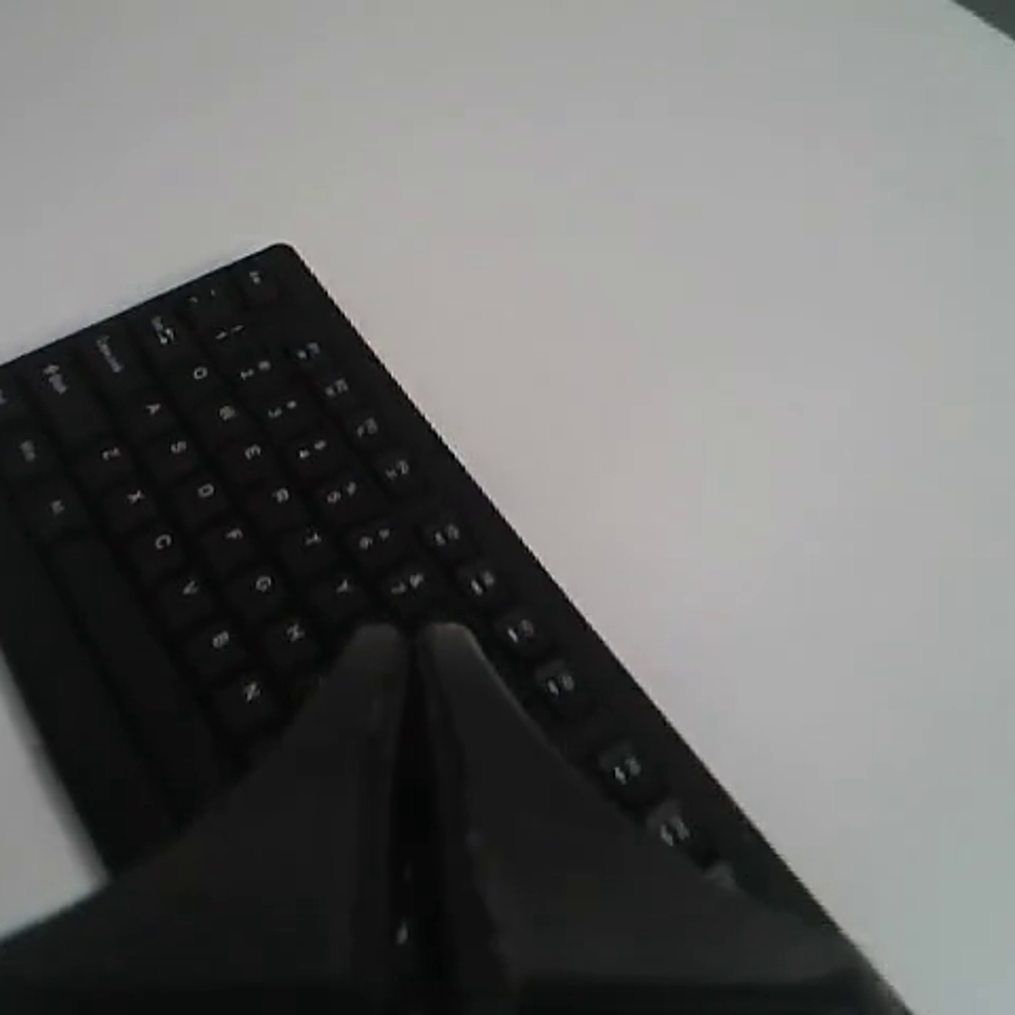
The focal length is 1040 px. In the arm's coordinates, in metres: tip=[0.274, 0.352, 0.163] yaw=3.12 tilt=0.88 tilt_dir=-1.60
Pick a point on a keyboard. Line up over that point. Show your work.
Keyboard: at (197, 487)
Spot straight below the gripper: (383, 939)
Error right in the picture ≈ -0.059 m
Error up in the picture ≈ 0.125 m
Picture right, in the arm's axes = (cos(yaw), sin(yaw)) = (cos(3.12), sin(3.12)) = (-1.000, 0.022)
Picture up, in the arm's axes = (-sin(yaw), cos(yaw)) = (-0.022, -1.000)
Move = error right × picture right + error up × picture up = -0.059 × (-1.000, 0.022) + 0.125 × (-0.022, -1.000) = (0.056, -0.126) m
Goal = tip + move = (0.274, 0.352) + (0.056, -0.126) = (0.330, 0.226) m
Length of the move = √(0.056² + (-0.126)²) = 0.138 m
Lined up to begin with (within 0.02 m)? 0.138 ≥ 0.02, so no
